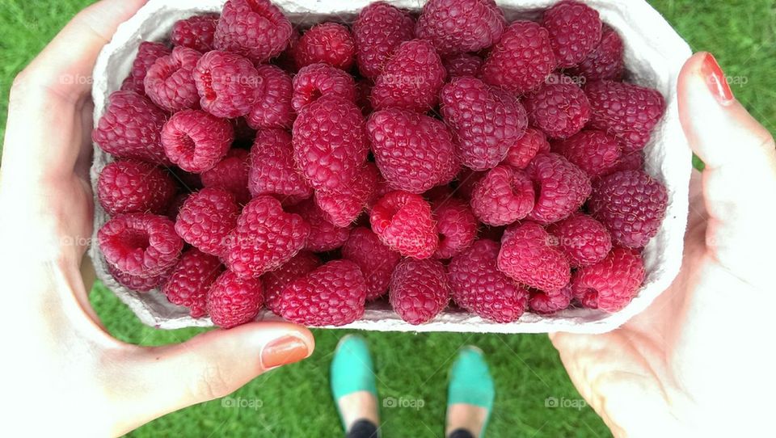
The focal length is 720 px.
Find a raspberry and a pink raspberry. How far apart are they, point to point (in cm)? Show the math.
Raspberry: at (330, 142), depth ≈ 18.1 cm
Pink raspberry: at (481, 121), depth ≈ 18.5 cm
Gap across the image ≈ 3.9 cm
Depth gap = 18.5 - 18.1 = 0.4 cm
Total distance = √(gap across the image² + depth gap²) = √(3.9² + 0.4²) = 3.9 cm
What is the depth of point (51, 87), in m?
0.220
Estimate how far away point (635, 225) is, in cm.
20.2
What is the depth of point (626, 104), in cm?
20.5
